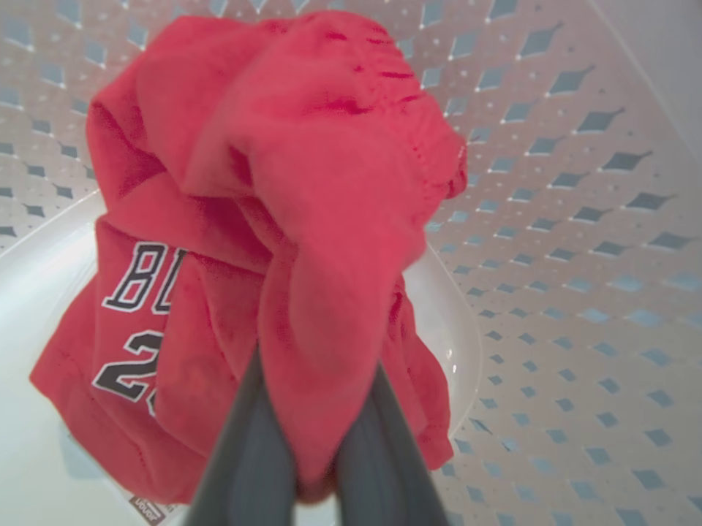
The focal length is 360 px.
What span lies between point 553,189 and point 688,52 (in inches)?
1.72

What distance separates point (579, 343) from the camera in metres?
0.13

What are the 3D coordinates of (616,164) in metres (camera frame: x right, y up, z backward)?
(0.067, 0.025, -0.093)

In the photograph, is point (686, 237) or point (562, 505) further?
point (562, 505)

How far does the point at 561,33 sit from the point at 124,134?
122 mm

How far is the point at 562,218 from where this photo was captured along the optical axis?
11.2 centimetres

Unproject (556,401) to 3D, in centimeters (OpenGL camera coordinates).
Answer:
(7.7, -5.2, -14.1)

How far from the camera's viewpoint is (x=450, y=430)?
0.17m

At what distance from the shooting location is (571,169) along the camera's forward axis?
101mm

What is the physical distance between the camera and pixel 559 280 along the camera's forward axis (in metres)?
0.13

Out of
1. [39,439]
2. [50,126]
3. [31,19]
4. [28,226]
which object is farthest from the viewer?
[39,439]

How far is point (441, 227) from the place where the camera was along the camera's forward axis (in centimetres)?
15.4

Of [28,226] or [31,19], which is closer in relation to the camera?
[31,19]

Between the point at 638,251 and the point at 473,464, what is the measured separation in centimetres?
10.7

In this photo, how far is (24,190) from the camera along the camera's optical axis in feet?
0.36

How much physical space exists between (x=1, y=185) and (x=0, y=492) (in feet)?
0.46

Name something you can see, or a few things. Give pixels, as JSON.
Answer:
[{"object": "red clothing", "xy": [308, 169]}]

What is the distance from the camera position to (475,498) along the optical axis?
14.5 cm
